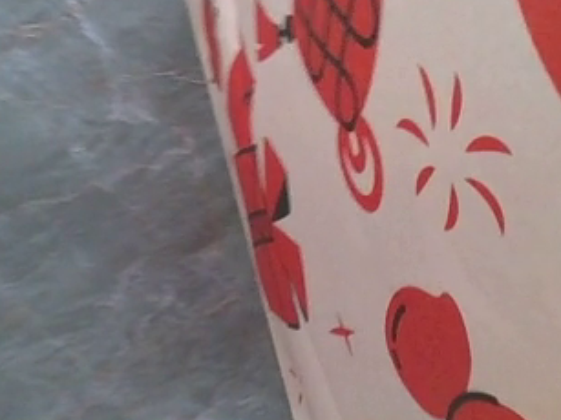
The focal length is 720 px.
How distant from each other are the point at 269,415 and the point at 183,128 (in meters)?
0.10

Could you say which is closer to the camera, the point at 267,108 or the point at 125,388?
the point at 267,108

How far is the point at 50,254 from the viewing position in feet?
0.69

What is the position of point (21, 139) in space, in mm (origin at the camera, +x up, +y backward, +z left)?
(22, -219, 80)

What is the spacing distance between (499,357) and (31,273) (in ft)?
0.49

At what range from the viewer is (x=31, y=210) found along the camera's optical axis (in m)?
0.21

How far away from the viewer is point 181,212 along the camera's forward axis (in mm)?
225

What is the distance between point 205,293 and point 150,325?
0.02 meters

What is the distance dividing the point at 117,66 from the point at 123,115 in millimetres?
18

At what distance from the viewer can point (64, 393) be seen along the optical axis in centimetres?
19.7

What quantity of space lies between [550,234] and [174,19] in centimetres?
18.8

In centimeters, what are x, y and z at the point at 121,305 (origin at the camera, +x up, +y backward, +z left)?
(-2.9, -21.0, 4.7)

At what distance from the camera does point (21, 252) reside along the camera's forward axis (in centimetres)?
20.7

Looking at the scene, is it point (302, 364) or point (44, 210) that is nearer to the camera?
point (302, 364)

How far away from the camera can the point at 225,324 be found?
21.7 cm

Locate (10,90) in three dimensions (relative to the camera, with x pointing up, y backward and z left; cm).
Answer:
(3.7, -22.3, 8.5)

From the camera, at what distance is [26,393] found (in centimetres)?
19.4

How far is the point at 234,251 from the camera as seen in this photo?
22.6 cm

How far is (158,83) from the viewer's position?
0.24 metres
